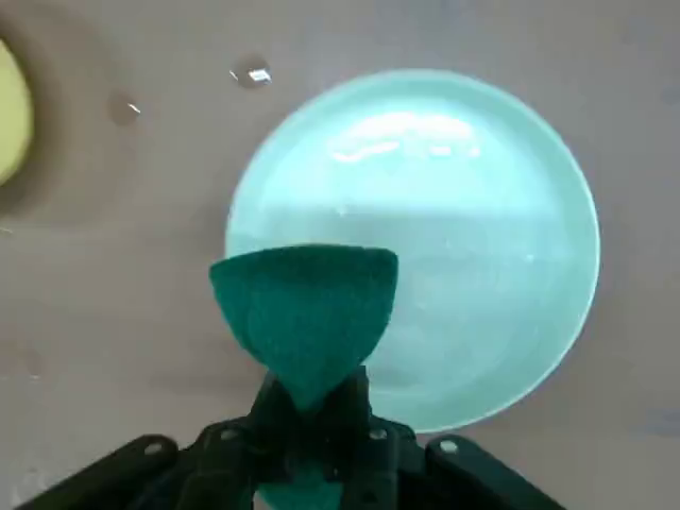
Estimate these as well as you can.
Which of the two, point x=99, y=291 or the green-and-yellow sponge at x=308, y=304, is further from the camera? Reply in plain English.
My answer is point x=99, y=291.

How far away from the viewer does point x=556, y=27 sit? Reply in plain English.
19.4 cm.

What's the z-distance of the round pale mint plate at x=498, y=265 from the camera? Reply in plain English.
I'd estimate 21.8 cm.

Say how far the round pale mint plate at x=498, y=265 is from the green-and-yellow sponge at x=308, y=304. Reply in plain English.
About 12.6 cm.

